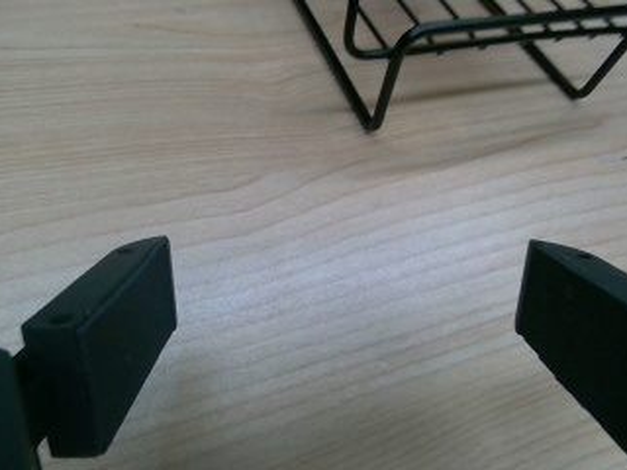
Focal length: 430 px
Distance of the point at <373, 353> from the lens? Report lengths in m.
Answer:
0.12m
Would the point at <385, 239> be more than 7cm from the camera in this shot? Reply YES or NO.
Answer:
YES
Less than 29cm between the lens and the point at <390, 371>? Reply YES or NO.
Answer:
YES
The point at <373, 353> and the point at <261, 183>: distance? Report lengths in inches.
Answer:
3in
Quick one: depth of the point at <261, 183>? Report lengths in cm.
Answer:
15cm
